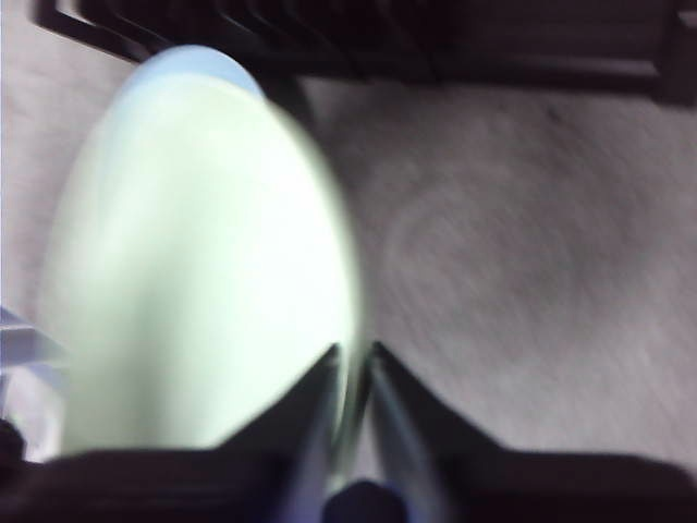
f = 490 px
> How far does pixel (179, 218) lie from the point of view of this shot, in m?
0.208
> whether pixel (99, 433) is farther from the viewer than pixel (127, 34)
nope
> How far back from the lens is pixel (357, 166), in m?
0.300
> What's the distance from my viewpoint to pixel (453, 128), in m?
0.268
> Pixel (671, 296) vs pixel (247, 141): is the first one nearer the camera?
nope
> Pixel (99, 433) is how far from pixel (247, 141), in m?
0.141
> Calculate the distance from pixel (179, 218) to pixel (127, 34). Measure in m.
0.189
